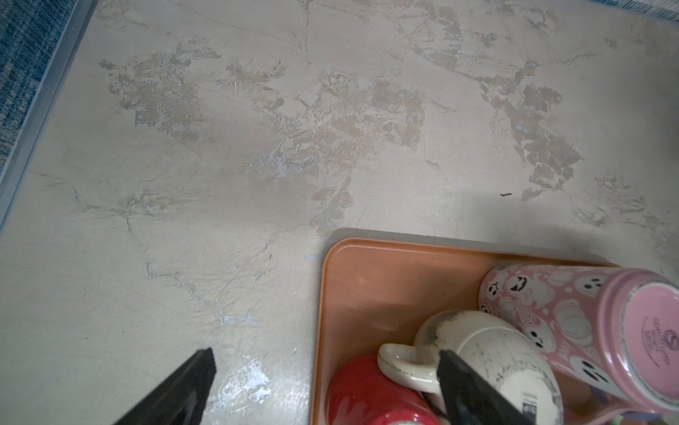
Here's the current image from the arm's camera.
### To slide the cream mug at (496,350) toward the red mug at (366,399), which way do I push it, right or left, from the camera's view? Format: JSON
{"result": "left"}

### If someone said the cream mug at (496,350) is to the right of the red mug at (366,399) in this photo, would they be right? Format: JSON
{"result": "yes"}

